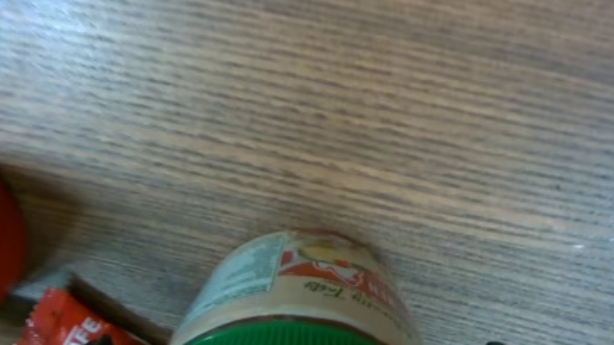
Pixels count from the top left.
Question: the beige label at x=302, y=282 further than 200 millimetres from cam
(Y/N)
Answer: N

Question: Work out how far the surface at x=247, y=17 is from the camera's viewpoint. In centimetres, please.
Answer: Its depth is about 13.2 centimetres.

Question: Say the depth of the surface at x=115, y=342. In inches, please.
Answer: Estimated at 5.6 inches.

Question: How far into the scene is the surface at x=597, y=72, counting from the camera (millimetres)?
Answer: I'd say 131 millimetres.

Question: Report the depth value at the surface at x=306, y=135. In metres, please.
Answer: Looks like 0.137 metres.

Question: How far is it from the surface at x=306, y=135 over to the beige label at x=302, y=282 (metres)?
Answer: Roughly 0.054 metres in a straight line.

